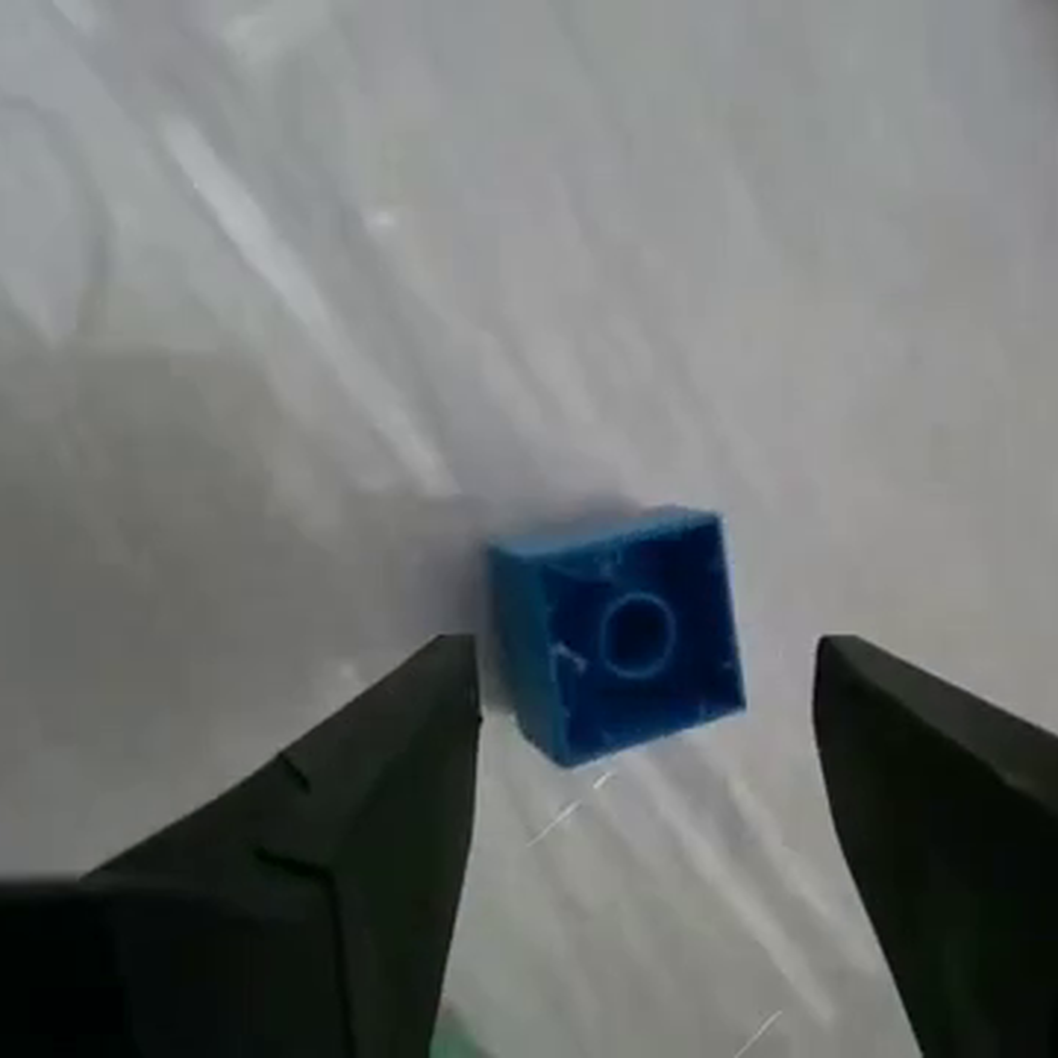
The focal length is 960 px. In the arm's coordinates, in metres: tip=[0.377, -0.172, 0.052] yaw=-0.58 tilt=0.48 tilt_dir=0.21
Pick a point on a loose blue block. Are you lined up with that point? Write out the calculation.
Loose blue block: at (615, 636)
Where the gripper would land: (538, 653)
Error right in the image ≈ 0.012 m
Error up in the image ≈ 0.002 m
Image right, in the arm's axes = (cos(yaw), sin(yaw)) = (cos(-0.58), sin(-0.58)) = (0.836, -0.548)
Image up, in the arm's axes = (-sin(yaw), cos(yaw)) = (0.548, 0.836)
Move = error right · image right + error up · image up = 0.012 · (0.836, -0.548) + 0.002 · (0.548, 0.836) = (0.011, -0.005) m
Target = tip + move = (0.377, -0.172) + (0.011, -0.005) = (0.388, -0.177) m
Length of the move = √(0.011² + (-0.005)²) = 0.012 m
Lined up (within 0.02 m)? 0.012 < 0.02, so yes
